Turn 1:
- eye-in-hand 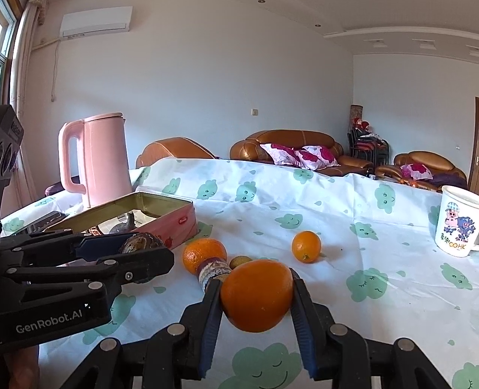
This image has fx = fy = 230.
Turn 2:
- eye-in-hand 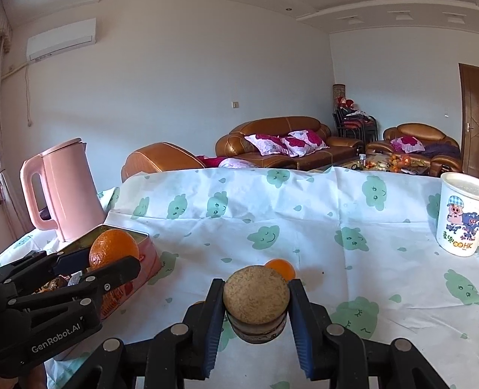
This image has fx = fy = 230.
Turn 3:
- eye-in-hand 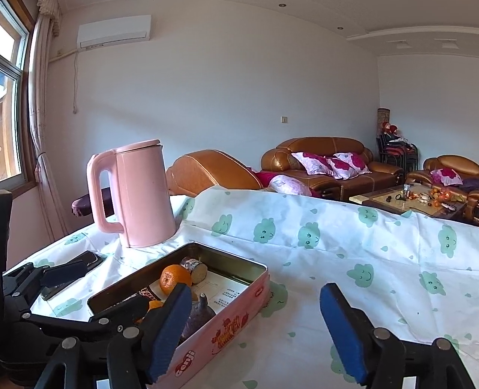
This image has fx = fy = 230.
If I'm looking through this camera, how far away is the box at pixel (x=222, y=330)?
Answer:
20.2 centimeters
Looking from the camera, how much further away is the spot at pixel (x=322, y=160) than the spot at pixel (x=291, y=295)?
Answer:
228.5 centimeters
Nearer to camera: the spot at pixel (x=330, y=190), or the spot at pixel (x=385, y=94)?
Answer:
the spot at pixel (x=330, y=190)
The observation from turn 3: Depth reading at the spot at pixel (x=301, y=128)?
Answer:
310.1 centimeters
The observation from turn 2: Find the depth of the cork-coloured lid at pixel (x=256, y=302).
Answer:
9.8 centimeters
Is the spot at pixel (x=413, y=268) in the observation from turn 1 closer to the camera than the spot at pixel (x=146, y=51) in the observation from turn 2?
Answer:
yes
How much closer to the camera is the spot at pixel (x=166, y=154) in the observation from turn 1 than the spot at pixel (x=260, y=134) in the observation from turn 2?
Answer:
137.5 centimeters
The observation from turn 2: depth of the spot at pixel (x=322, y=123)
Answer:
390.3 centimeters
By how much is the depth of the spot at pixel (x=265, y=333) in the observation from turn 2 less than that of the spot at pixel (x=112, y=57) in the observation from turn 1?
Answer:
180.8 centimeters
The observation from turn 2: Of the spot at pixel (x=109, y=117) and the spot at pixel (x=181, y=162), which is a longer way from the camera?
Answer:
the spot at pixel (x=109, y=117)
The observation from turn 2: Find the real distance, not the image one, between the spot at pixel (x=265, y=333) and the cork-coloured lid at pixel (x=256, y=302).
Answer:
1.9 centimeters
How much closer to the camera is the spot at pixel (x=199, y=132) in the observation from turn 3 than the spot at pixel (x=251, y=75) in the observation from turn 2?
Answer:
49.2 centimeters
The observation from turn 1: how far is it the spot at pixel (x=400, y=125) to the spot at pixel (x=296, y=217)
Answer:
436.9 centimeters
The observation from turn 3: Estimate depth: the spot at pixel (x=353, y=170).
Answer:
268.9 centimeters
